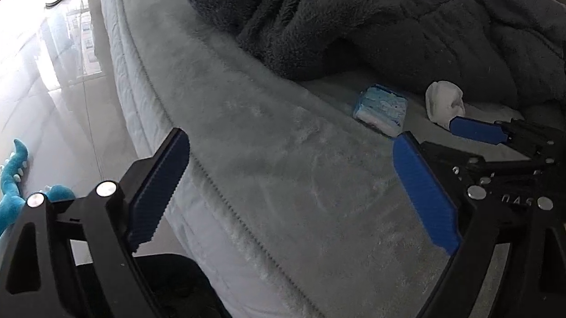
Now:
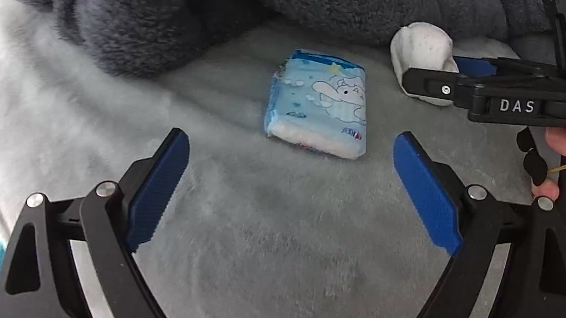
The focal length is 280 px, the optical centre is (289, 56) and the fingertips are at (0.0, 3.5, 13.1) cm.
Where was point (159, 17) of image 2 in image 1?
[319, 49]
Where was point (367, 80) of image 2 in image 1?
[408, 105]
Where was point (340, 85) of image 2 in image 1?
[393, 103]
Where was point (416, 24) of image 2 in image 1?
[442, 81]
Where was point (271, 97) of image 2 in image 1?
[358, 102]
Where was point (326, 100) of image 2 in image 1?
[385, 108]
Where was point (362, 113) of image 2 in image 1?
[402, 117]
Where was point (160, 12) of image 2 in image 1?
[320, 47]
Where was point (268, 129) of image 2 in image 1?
[355, 115]
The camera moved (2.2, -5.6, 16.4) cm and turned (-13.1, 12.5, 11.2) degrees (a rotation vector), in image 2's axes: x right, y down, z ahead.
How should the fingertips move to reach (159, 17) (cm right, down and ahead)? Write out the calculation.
Match in image 1: (319, 49)
Lens distortion: too large to triangulate
Depth by eye ≈ 12.7 cm
Right of the camera ≈ -6.4 cm
Down from the camera ≈ -1.9 cm
From the fingertips = (right, down, depth) - fingertips = (-6.4, -1.9, 12.7) - (0.0, 3.5, 13.1) = (-6.4, -5.4, -0.4) cm
Would closing now pinch that exact spot? no
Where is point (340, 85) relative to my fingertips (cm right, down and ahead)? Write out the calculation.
Match in image 1: (393, 103)
Lens distortion: small
Without the rotation = (393, 103) rotated by (13.1, -12.5, -11.2) degrees = (328, 24)
Parallax in y = 24 - 85 = -61 px
Pixels from centre = 24 - 56 = -32 px
Depth = (focal length × move down - pixels from centre × move ahead) / parallax = (280 × (-5.6) - (-32) × 16.4) / (-61) = (-1568 - (-524.8)) / (-61) = -1043.2 / (-61) = 17.1 cm
Right of the camera = (x - centre x) × depth / focal length = (340 - 289) × 17.1 / 280 = 3.1 cm
Down from the camera = (y - centre y) × depth / focal length = (85 - 56) × 17.1 / 280 = 1.8 cm
From the fingertips = (right, down, depth) - fingertips = (3.1, 1.8, 17.1) - (0.0, 3.5, 13.1) = (3.1, -1.7, 4.0) cm
Would closing now pinch that exact spot? no
